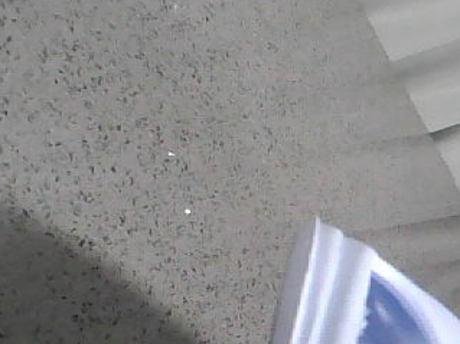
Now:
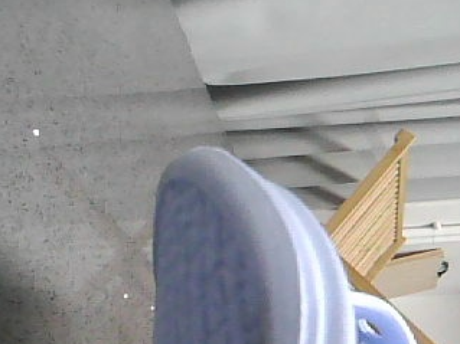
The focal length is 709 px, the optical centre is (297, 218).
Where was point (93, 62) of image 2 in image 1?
[375, 209]
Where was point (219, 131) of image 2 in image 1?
out of view
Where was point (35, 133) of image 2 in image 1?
hidden
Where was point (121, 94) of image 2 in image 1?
[400, 233]
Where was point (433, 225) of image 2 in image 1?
out of view
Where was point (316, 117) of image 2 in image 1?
out of view
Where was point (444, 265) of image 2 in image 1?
out of view
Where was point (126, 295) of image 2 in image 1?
out of view
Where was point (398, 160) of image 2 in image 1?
out of view
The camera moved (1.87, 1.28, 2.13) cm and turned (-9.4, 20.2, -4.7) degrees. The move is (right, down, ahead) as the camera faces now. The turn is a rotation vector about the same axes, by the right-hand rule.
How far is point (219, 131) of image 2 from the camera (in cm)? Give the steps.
Same point in image 1: out of view, so can't triangulate
Depth by eye ≈ 101.1 cm
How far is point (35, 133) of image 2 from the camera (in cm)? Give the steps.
Same point in image 1: hidden, so can't triangulate
Depth by eye ≈ 43.6 cm
